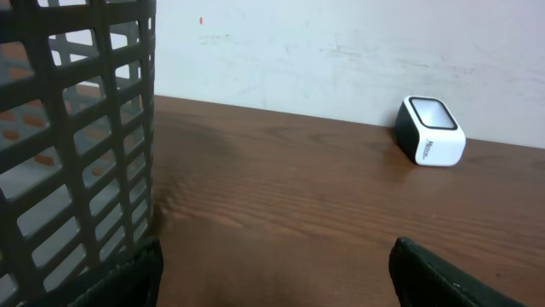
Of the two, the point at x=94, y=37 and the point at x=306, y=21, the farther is the point at x=306, y=21.
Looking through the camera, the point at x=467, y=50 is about 53.9 cm away.
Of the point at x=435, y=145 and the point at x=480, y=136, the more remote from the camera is the point at x=480, y=136.
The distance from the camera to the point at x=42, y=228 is 13.0 cm.
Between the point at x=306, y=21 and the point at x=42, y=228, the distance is 52.2 cm.
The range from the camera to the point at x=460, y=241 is 34.0 cm.
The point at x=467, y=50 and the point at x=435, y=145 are 23.8 cm apart.
